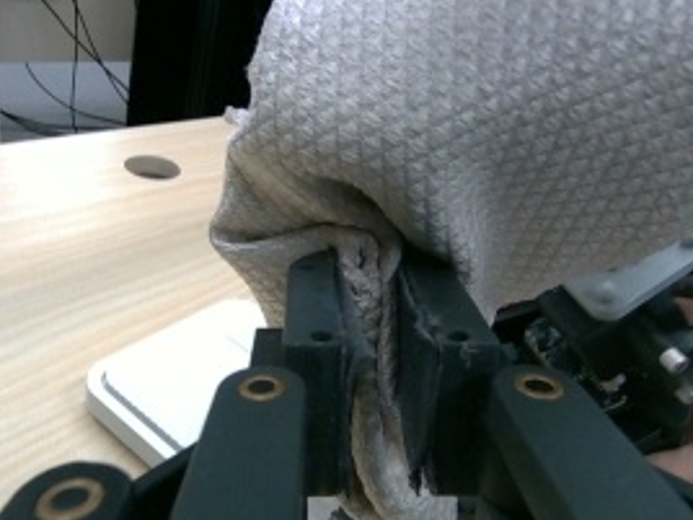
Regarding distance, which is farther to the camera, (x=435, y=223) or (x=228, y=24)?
(x=228, y=24)

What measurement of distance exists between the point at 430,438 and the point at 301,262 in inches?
1.50

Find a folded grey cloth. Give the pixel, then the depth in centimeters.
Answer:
(526, 117), 8.5 centimeters

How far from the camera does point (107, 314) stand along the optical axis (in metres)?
0.329

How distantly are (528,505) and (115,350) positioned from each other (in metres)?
0.289

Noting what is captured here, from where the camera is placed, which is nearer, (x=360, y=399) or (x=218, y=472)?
(x=218, y=472)

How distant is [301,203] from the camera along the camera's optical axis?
99 mm

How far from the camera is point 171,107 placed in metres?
1.621

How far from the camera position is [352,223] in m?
0.100

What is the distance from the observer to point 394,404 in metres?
0.094

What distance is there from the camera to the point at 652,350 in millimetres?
167

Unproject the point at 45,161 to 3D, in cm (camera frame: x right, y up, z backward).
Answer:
(-25.6, 8.4, -46.3)

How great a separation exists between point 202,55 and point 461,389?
1590 millimetres

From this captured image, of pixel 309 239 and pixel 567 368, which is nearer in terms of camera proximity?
pixel 309 239

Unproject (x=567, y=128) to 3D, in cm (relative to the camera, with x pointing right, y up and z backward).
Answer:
(3.3, 2.0, -8.5)

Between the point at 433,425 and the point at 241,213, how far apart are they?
0.054 m

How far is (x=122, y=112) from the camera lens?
6.472 ft

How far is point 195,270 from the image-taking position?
1.279ft
